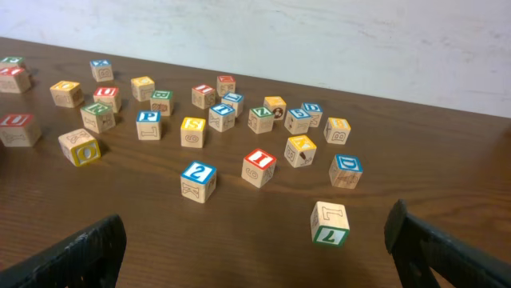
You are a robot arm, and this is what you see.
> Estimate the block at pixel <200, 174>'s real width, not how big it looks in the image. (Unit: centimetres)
~4.0 centimetres
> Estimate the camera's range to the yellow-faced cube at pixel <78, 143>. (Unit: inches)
~11.6 inches
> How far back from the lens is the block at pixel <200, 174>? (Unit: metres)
~0.279 metres
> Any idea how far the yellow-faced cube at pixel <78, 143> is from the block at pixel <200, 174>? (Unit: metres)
~0.147 metres
